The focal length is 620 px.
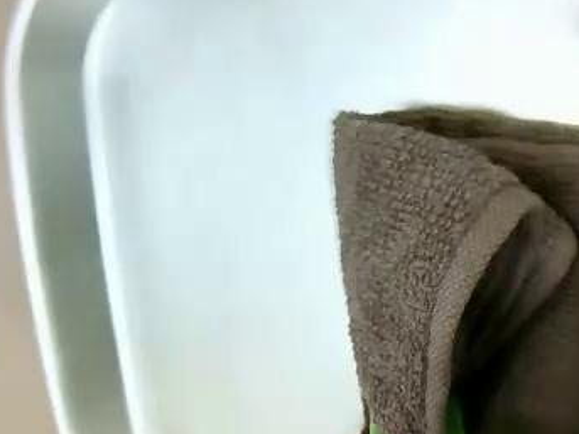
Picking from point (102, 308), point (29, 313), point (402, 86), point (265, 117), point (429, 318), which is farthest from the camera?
point (29, 313)

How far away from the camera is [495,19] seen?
13.6cm

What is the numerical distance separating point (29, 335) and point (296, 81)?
173 mm

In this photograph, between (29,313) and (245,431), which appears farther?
(29,313)

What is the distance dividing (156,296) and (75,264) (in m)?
0.033

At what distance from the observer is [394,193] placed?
0.129 m

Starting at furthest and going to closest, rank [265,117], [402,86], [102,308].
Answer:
[102,308]
[265,117]
[402,86]

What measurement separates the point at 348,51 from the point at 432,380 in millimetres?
87

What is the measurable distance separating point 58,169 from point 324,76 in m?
0.104

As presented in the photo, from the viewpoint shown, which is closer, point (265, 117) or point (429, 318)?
point (429, 318)

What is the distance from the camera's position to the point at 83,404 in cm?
21.8

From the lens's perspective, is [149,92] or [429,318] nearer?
[429,318]

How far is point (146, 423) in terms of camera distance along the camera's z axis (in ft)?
0.738

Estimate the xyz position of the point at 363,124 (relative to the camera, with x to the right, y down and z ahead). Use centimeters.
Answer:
(1.7, -2.1, 13.7)

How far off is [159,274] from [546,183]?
13.0 centimetres

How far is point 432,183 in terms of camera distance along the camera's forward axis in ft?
0.401

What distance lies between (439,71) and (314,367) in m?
0.092

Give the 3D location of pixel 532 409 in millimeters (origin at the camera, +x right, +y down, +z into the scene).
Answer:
(58, 45, 134)

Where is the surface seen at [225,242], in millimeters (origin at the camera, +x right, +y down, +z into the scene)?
(-20, 8, 189)

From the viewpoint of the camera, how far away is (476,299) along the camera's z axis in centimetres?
12.2

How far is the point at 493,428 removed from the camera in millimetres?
138

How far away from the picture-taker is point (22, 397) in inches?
10.67

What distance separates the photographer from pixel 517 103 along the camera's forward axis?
13.7cm
